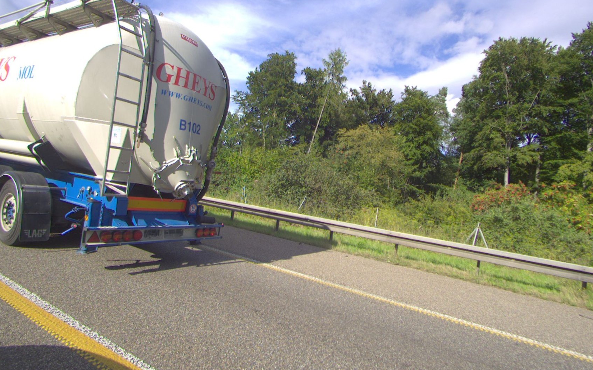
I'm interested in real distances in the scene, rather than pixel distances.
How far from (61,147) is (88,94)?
144 centimetres

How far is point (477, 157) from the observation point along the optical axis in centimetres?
5465

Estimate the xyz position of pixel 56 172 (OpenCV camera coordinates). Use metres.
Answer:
(-3.88, -0.19, 5.69)

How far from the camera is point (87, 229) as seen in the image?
776cm

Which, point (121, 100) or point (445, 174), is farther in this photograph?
point (445, 174)

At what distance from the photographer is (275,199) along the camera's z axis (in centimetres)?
1986

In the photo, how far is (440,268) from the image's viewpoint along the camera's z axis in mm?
8459

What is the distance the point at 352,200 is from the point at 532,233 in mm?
8012

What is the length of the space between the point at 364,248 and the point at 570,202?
1210 cm

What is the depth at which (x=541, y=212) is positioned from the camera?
14.4 m

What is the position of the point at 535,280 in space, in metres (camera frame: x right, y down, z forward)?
(6.19, 2.38, 8.82)

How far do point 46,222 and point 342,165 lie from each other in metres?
18.9

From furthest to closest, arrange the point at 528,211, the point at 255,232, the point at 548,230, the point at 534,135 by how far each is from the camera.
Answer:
the point at 534,135 → the point at 528,211 → the point at 548,230 → the point at 255,232

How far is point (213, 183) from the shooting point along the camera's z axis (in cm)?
613

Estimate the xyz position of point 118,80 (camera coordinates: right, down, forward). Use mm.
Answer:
(-2313, -1309, 4560)

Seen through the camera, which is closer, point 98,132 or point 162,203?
point 98,132

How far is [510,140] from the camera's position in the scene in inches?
1766

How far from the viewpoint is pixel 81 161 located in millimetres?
5528

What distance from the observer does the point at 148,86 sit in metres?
4.59

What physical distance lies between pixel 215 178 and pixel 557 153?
63.1 meters

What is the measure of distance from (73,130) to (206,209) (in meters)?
2.29

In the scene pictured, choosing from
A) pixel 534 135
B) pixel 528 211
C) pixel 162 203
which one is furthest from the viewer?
pixel 534 135
